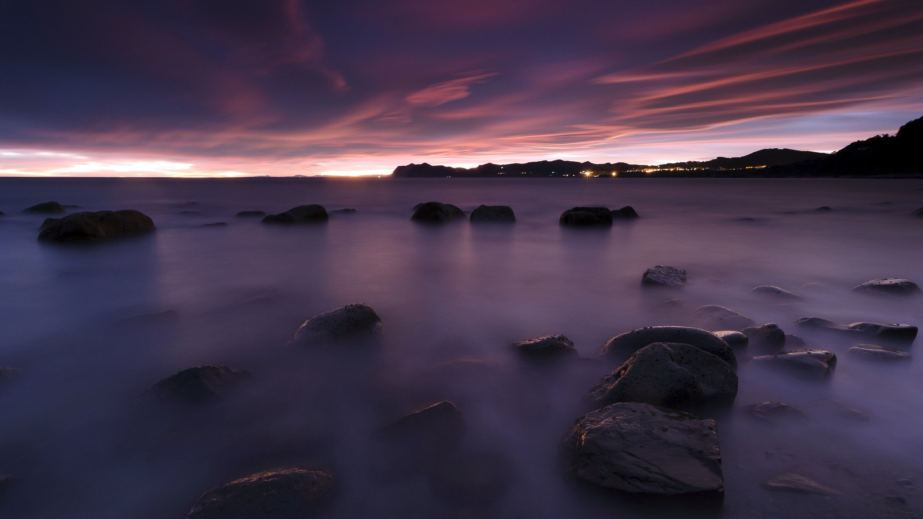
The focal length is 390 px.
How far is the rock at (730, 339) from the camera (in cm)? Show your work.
Opposite edges: (712, 333), (747, 337)
True span ~ 33.7 cm
Span in the image = sqrt((747 - 712)**2 + (337 - 333)**2) = 35 px
Depth = focal length * true span / span in the image = 390 * 33.7 / 35 = 375.5 cm
